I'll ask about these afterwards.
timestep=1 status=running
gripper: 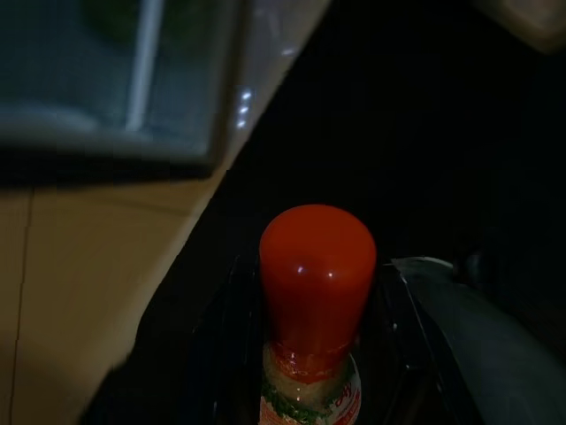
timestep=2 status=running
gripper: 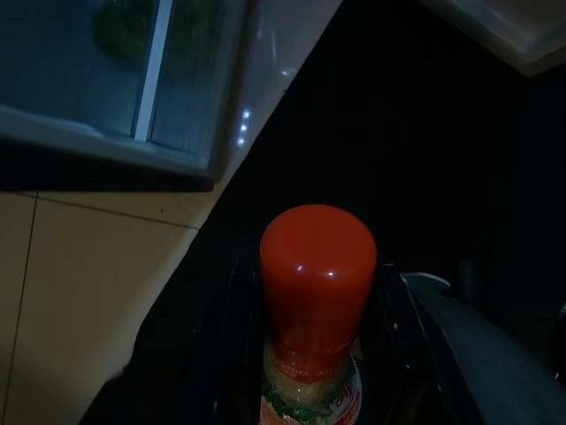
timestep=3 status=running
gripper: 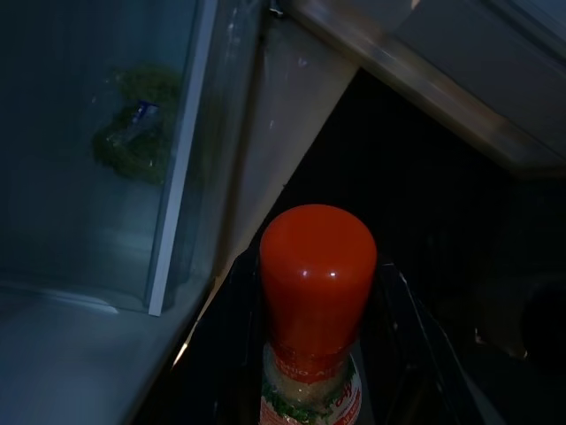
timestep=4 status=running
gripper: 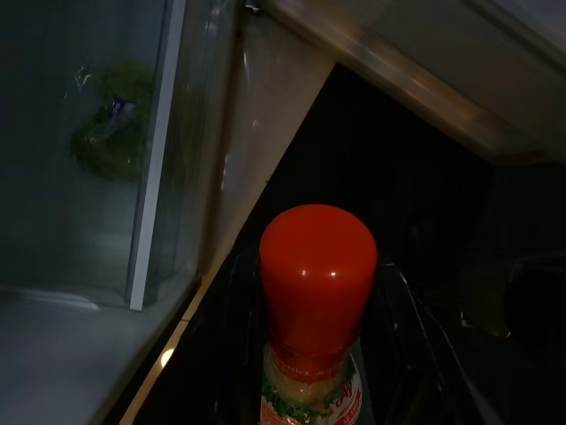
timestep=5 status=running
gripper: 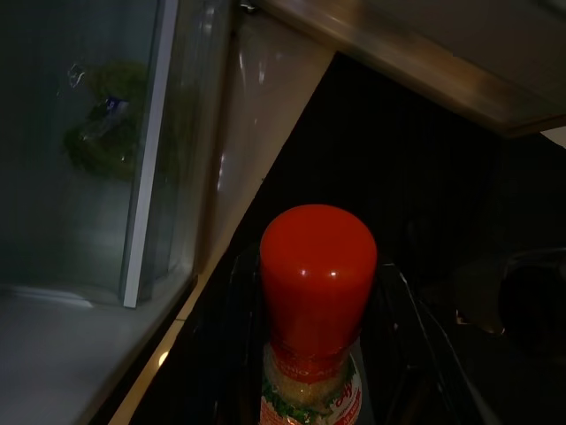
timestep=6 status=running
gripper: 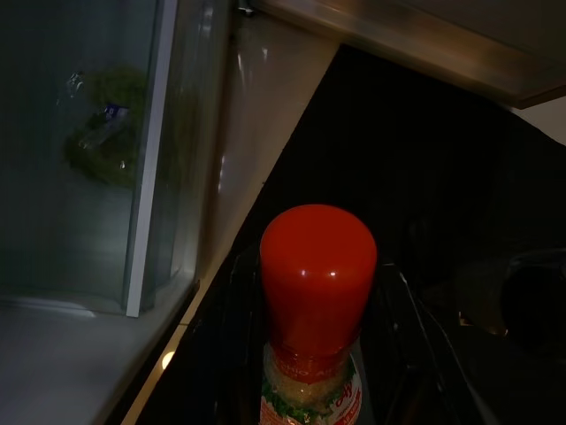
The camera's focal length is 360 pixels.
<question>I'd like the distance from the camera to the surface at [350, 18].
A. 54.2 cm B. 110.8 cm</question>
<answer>A</answer>
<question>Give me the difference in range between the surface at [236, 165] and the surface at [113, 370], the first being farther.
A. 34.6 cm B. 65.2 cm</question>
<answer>A</answer>
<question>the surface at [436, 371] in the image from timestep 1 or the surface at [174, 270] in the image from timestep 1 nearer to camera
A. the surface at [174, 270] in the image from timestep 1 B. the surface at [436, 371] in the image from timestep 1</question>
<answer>B</answer>
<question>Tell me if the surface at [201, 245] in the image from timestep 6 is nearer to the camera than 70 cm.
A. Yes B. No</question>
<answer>A</answer>
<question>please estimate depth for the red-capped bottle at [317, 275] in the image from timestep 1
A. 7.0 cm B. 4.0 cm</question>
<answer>A</answer>
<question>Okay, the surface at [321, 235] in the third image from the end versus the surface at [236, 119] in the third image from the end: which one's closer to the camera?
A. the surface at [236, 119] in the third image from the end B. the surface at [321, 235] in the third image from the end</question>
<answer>B</answer>
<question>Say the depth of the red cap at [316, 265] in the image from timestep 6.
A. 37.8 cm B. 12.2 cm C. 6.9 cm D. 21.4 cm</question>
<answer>C</answer>
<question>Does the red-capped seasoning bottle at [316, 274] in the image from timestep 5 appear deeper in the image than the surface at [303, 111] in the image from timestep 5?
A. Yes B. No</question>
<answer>B</answer>
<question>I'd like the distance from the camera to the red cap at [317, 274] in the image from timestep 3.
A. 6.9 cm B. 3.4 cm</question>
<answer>A</answer>
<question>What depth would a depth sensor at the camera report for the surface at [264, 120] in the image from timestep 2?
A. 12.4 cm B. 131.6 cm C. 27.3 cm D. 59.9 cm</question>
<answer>D</answer>
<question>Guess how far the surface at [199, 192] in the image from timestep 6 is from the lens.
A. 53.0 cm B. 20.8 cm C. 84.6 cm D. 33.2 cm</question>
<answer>A</answer>
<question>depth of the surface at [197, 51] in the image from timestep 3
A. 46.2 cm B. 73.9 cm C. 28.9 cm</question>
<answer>C</answer>
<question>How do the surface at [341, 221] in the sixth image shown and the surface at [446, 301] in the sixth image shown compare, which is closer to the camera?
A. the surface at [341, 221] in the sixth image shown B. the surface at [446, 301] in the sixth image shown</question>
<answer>A</answer>
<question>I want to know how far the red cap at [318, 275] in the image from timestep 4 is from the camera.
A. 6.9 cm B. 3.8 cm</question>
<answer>A</answer>
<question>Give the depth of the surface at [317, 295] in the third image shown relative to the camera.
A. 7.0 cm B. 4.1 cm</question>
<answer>A</answer>
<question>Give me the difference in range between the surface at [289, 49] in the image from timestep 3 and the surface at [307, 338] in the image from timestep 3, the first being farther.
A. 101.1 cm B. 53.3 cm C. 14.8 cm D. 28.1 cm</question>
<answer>B</answer>
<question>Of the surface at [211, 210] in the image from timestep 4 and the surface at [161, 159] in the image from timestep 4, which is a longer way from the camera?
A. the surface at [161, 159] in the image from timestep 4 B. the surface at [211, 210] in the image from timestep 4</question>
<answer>B</answer>
